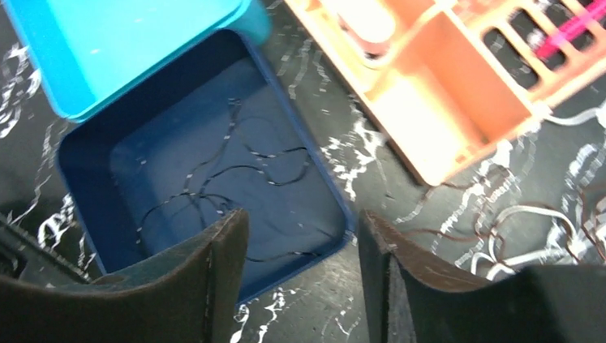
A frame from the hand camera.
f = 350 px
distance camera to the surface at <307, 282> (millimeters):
291
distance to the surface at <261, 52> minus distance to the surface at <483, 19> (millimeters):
46
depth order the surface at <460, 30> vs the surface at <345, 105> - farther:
surface at <345, 105>
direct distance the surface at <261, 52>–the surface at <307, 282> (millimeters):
203
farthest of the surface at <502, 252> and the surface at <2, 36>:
surface at <2, 36>
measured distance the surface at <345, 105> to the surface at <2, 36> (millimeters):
370
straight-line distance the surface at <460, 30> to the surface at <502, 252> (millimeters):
168
